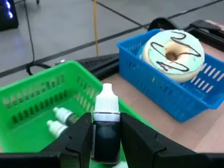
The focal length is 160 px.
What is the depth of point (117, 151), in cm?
9.0
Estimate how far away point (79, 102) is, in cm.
21.6
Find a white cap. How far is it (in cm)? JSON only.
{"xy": [105, 111], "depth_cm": 9.6}
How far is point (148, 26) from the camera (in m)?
2.348
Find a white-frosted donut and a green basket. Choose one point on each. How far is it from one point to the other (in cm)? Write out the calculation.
White-frosted donut: pixel (173, 48), depth: about 22.6 cm
Green basket: pixel (37, 98), depth: about 18.9 cm
Gap in the image plane: about 19.4 cm
Depth gap = 22.6 - 18.9 = 3.7 cm
Total distance = sqrt(gap in the image plane^2 + depth gap^2) = sqrt(19.4^2 + 3.7^2) = 19.7 cm
